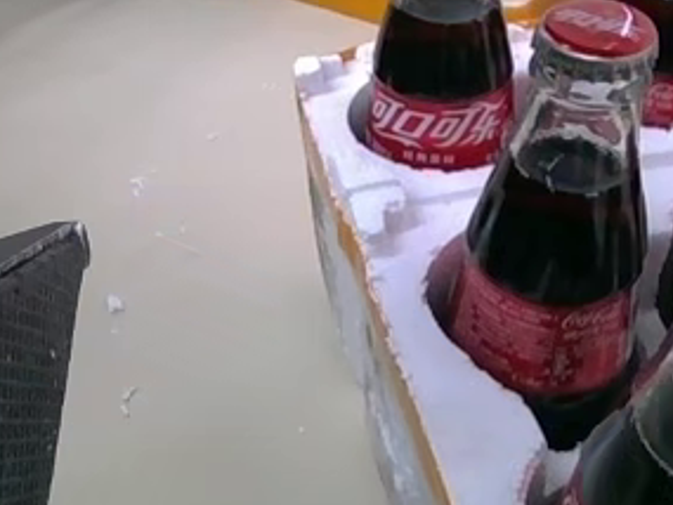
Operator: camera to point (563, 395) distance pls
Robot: 23.6 cm
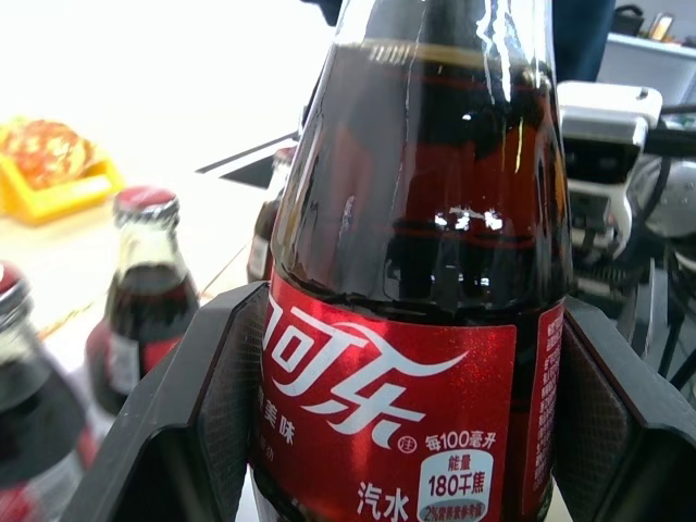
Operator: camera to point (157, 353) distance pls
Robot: 23.0 cm
